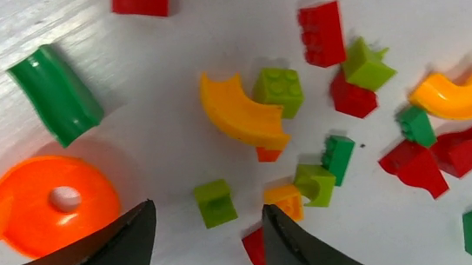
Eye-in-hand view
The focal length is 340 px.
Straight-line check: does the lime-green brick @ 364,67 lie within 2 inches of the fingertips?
nope
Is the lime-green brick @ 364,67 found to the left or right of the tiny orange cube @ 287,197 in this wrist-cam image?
right
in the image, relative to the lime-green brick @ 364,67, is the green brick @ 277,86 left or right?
left
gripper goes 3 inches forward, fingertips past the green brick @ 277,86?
yep
